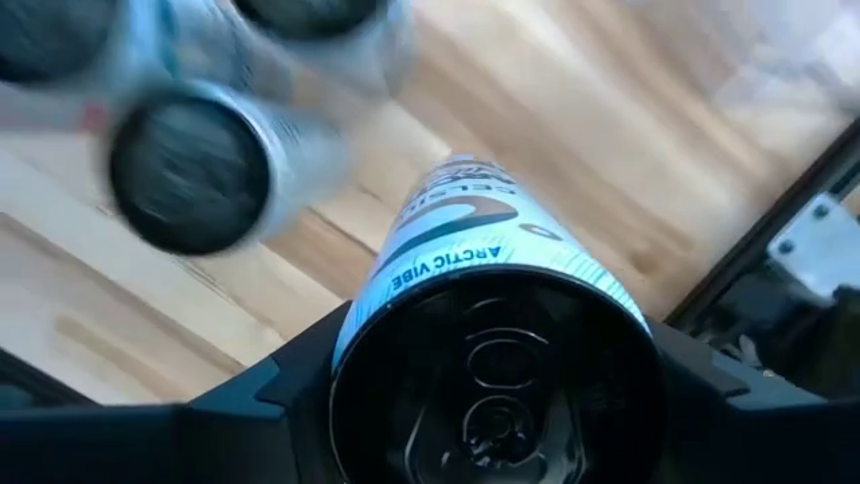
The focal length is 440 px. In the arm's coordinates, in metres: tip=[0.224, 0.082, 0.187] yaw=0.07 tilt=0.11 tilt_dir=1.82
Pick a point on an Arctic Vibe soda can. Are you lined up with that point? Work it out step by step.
Arctic Vibe soda can: pixel (491, 316)
Where the gripper would land: (479, 315)
Gap right in the picture ≈ -0.001 m
Gap up in the picture ≈ 0.016 m
Picture right, in the arm's axes = (cos(yaw), sin(yaw)) = (cos(0.07), sin(0.07)) = (0.998, 0.070)
Picture up, in the arm's axes = (-sin(yaw), cos(yaw)) = (-0.070, 0.998)
Move = gap right × picture right + gap up × picture up = -0.001 × (0.998, 0.070) + 0.016 × (-0.070, 0.998) = (-0.002, 0.016) m
New position = tip + move = (0.224, 0.082) + (-0.002, 0.016) = (0.222, 0.098) m
Distance to move = √((-0.002)² + 0.016²) = 0.016 m
Lined up (within 0.02 m)? 0.016 < 0.02, so yes
